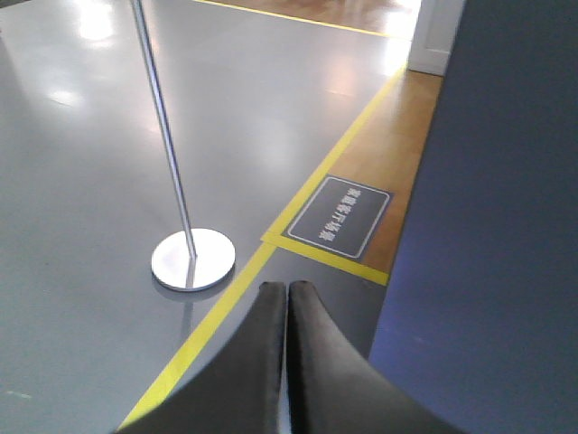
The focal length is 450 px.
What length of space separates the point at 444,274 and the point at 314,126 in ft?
5.963

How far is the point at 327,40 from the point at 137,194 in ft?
7.010

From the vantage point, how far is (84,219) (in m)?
1.710

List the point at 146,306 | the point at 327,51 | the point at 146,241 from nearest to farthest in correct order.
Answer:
the point at 146,306, the point at 146,241, the point at 327,51

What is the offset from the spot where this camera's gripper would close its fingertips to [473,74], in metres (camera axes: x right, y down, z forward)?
(0.174, -0.152, 0.309)

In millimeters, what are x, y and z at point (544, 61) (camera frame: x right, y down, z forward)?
(224, -124, 399)

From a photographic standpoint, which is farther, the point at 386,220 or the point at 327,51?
the point at 327,51

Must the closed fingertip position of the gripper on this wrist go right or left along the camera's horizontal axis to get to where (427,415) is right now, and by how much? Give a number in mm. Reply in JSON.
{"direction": "right", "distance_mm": 19}

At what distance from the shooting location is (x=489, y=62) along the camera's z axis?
418 millimetres

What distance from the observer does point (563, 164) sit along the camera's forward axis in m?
0.438

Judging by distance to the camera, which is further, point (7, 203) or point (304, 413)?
point (7, 203)

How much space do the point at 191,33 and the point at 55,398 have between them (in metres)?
2.919

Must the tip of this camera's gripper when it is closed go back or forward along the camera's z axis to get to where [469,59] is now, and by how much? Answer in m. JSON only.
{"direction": "forward", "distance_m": 0.304}

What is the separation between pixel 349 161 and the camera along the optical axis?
2060mm

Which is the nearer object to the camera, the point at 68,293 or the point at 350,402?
the point at 350,402

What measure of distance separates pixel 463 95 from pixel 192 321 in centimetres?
112.1

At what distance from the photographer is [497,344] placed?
23.66 inches

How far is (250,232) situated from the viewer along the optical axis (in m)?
1.665

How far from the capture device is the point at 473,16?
0.407 metres

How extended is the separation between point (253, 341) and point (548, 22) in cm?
41.3

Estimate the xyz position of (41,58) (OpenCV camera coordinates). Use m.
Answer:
(-1.633, -0.942, 2.945)

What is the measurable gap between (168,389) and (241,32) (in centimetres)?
293.4

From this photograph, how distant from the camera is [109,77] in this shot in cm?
274.6

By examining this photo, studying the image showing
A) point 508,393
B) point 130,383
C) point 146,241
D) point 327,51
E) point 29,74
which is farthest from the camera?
point 327,51

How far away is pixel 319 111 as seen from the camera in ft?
8.053

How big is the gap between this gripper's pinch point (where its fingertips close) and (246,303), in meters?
1.318

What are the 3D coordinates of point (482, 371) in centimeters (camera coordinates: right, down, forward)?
(27.2, 24.0, 63.9)
